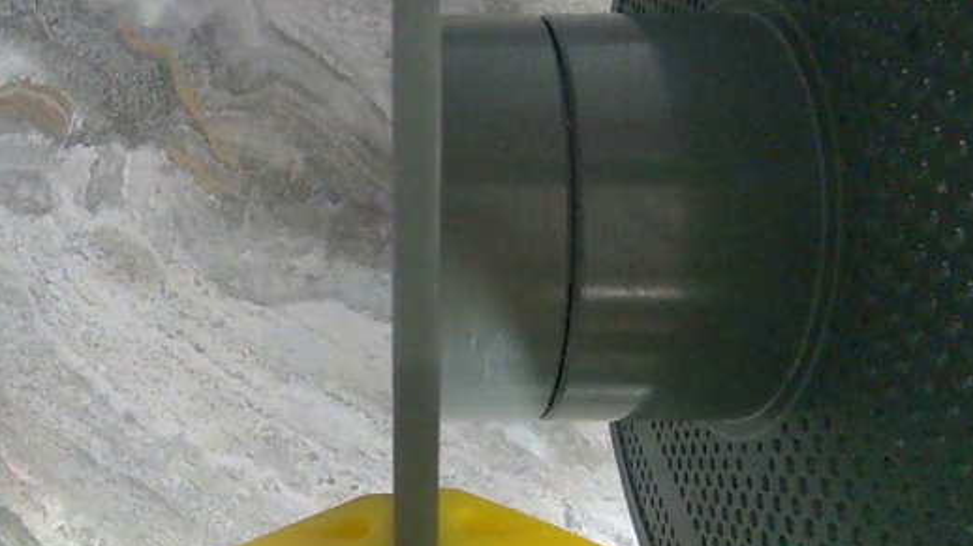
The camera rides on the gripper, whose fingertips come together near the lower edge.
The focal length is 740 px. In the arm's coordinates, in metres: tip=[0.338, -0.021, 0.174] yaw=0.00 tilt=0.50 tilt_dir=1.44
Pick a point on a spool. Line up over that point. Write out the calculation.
Spool: at (690, 216)
Where the gripper would land: (376, 381)
Error right in the picture ≈ 0.040 m
Error up in the picture ≈ 0.041 m
Picture right, in the arm's axes = (cos(yaw), sin(yaw)) = (cos(0.00), sin(0.00)) = (1.000, 0.000)
Picture up, in the arm's axes = (-sin(yaw), cos(yaw)) = (0.000, 1.000)
Move = error right × picture right + error up × picture up = 0.040 × (1.000, 0.000) + 0.041 × (0.000, 1.000) = (0.040, 0.041) m
Target = tip + move = (0.338, -0.021) + (0.040, 0.041) = (0.378, 0.020) m
Length of the move = √(0.040² + 0.041²) = 0.057 m
Lined up to begin with (within 0.02 m)? 0.057 ≥ 0.02, so no
